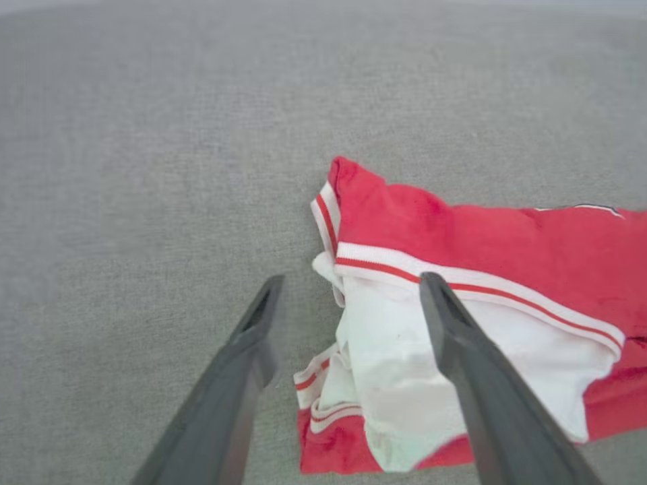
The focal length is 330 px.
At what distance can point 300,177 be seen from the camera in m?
0.21

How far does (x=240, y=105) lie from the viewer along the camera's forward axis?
0.776 ft

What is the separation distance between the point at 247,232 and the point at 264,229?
1.0 cm

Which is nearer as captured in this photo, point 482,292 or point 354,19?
point 482,292

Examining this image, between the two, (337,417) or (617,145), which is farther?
(617,145)

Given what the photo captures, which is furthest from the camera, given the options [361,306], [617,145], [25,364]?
[617,145]

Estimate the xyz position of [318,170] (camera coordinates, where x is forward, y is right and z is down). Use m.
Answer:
(0.216, -0.004, -0.047)

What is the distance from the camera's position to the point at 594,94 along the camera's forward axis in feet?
0.81

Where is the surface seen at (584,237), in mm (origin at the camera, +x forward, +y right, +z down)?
(187, 162, -3)

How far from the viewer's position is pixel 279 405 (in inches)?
6.88

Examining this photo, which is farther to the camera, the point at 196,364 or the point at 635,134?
the point at 635,134

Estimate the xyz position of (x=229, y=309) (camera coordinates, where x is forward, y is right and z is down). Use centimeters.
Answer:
(18.7, -5.1, 3.6)

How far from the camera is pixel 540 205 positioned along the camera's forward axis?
208mm

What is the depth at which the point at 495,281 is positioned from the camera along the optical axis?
15.6cm

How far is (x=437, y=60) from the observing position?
0.26m

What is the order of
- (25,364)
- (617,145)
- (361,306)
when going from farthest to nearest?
(617,145), (25,364), (361,306)

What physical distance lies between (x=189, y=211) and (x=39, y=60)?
0.20 meters

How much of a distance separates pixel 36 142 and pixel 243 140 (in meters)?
0.14

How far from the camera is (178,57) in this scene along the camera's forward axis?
0.26m

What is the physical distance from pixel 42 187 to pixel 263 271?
154 mm

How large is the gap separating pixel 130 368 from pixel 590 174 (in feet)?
1.04

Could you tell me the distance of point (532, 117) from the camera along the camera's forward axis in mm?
234

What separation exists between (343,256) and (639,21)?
437mm
